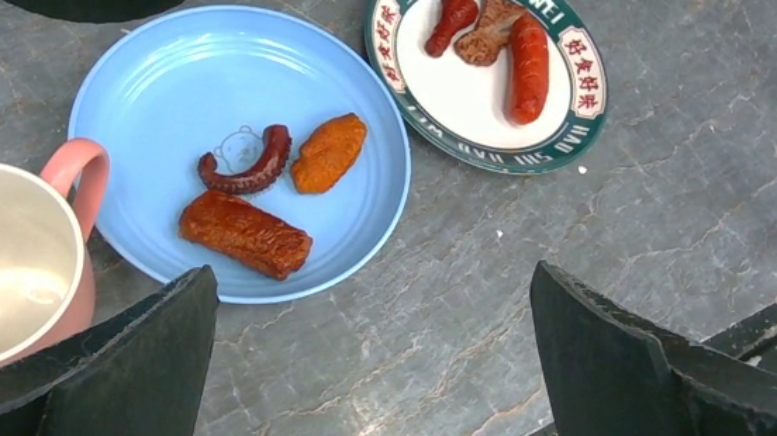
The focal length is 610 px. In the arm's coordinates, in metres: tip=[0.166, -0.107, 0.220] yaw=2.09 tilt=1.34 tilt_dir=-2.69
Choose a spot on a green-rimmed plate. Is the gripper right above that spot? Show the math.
Green-rimmed plate: pixel (449, 93)
Spot straight below the gripper: (266, 399)
Offset right in the picture ~ 0.116 m
Offset up in the picture ~ 0.221 m
Picture right, in the arm's axes = (cos(yaw), sin(yaw)) = (cos(2.09), sin(2.09)) = (-0.496, 0.868)
Picture up, in the arm's axes = (-sin(yaw), cos(yaw)) = (-0.868, -0.496)
Move = offset right * picture right + offset up * picture up = 0.116 * (-0.496, 0.868) + 0.221 * (-0.868, -0.496) = (-0.249, -0.009) m
Target = tip + move = (0.166, -0.107) + (-0.249, -0.009) = (-0.083, -0.116) m
Length of the move = sqrt((-0.249)**2 + (-0.009)**2) = 0.249 m
Lined up (within 0.02 m)? 0.249 >= 0.02, so no
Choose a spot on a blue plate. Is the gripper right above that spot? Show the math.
Blue plate: pixel (225, 69)
Spot straight below the gripper: (266, 399)
Offset right in the picture ~ -0.045 m
Offset up in the picture ~ 0.204 m
Picture right, in the arm's axes = (cos(yaw), sin(yaw)) = (cos(2.09), sin(2.09)) = (-0.496, 0.868)
Picture up, in the arm's axes = (-sin(yaw), cos(yaw)) = (-0.868, -0.496)
Move = offset right * picture right + offset up * picture up = -0.045 * (-0.496, 0.868) + 0.204 * (-0.868, -0.496) = (-0.155, -0.140) m
Target = tip + move = (0.166, -0.107) + (-0.155, -0.140) = (0.011, -0.247) m
Length of the move = sqrt((-0.155)**2 + (-0.140)**2) = 0.209 m
Lined up (within 0.02 m)? 0.209 >= 0.02, so no
